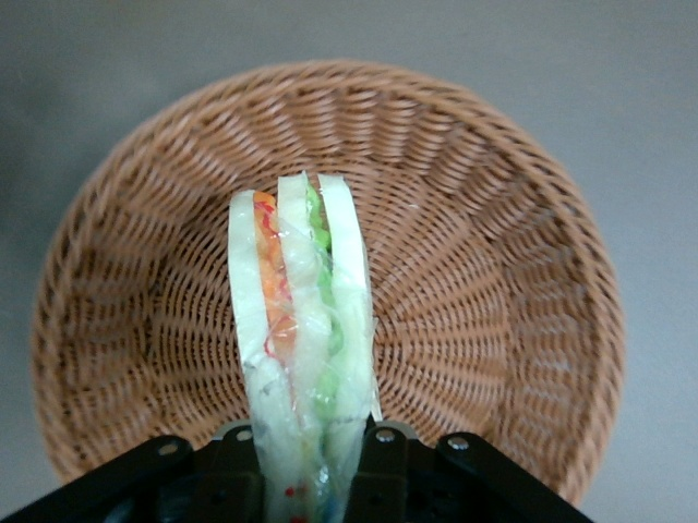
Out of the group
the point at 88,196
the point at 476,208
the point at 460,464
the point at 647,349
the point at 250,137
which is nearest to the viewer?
the point at 460,464

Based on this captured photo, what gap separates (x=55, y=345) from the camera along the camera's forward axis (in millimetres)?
201

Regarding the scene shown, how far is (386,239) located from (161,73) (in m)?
0.164

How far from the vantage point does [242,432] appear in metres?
0.120

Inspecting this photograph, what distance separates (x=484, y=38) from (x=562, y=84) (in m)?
0.056

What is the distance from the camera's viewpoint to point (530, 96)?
26.1 cm

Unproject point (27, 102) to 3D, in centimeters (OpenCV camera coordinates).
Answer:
(-18.8, -9.5, 24.4)

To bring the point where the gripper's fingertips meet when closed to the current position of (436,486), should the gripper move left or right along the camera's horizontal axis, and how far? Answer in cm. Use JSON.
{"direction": "right", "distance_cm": 3.3}

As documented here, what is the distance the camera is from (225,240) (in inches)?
9.47

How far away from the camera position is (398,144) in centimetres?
23.1

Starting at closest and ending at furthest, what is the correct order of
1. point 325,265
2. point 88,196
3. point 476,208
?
1. point 325,265
2. point 88,196
3. point 476,208

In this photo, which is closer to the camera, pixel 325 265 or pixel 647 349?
pixel 325 265

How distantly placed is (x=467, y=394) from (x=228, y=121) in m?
0.202

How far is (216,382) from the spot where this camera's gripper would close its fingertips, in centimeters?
10.7

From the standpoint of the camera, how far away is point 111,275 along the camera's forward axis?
218 millimetres

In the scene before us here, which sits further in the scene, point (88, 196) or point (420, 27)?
point (420, 27)

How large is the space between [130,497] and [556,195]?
8.12 inches

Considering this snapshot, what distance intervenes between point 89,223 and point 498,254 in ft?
0.709

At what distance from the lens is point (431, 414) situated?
0.253 meters

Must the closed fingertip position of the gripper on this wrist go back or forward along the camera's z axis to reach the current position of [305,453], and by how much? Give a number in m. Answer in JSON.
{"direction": "back", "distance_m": 0.053}

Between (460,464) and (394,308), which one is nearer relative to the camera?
(460,464)

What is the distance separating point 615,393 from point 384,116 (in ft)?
0.608

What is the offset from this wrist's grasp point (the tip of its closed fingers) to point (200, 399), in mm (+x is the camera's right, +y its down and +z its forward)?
(-77, 25, 83)

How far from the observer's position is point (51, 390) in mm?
202

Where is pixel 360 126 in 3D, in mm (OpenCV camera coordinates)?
(4, -74, 224)

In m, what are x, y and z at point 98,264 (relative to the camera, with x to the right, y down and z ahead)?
(-0.126, -0.001, 0.210)

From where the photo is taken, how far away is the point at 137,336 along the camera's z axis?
0.793 ft
